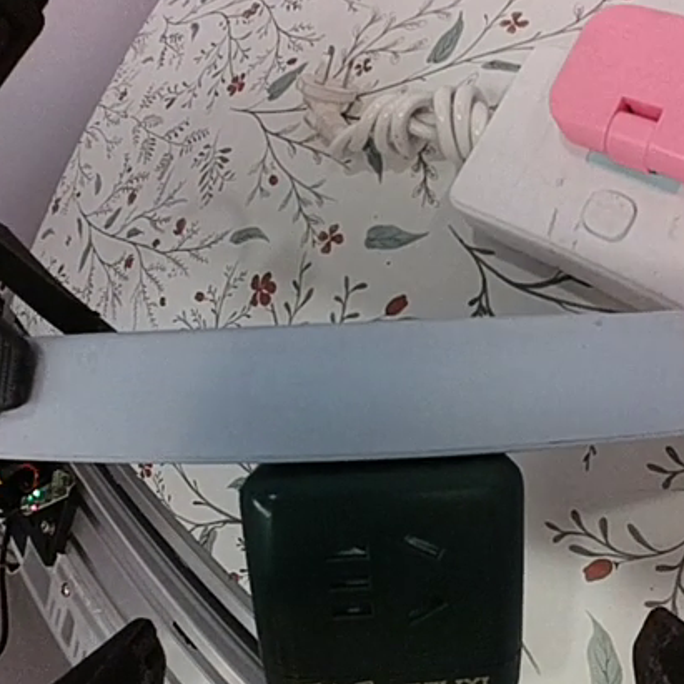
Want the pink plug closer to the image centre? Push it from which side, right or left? right
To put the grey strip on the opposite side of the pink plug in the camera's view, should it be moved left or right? right
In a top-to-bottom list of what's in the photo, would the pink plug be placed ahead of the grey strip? yes
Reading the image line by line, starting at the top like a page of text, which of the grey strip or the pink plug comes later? the grey strip
